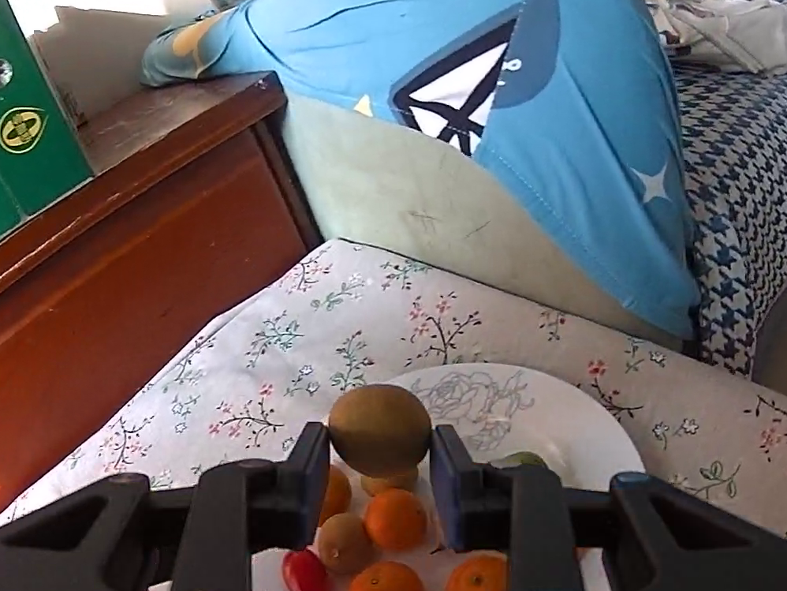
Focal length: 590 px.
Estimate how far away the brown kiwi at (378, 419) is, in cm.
13.8
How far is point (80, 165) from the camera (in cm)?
35.7
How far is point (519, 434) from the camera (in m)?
0.288
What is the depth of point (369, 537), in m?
0.259
